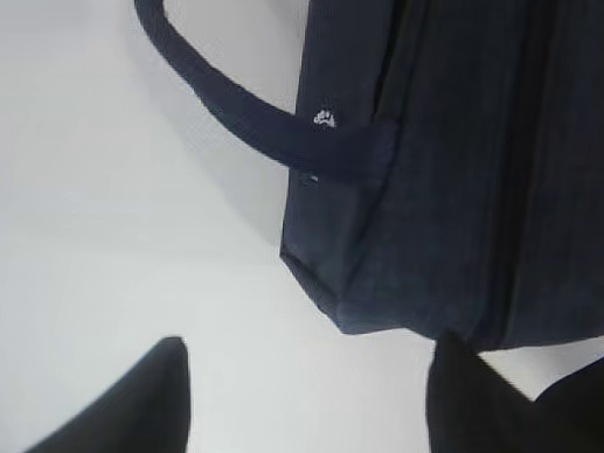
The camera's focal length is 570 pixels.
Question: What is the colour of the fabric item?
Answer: The fabric item is dark navy blue.

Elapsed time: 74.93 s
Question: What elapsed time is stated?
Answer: The stated elapsed time is 74.93 s.

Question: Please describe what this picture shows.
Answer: A dark fabric item with a strap and a small pale emblem lies on a plain, light surface, with dark gripper parts visible at the lower edge of the view.

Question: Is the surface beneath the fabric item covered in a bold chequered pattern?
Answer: No, the surface is plain rather than chequered.

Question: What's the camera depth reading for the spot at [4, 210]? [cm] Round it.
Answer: about 38 centimetres

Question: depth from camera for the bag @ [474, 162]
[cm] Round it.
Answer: about 18 centimetres

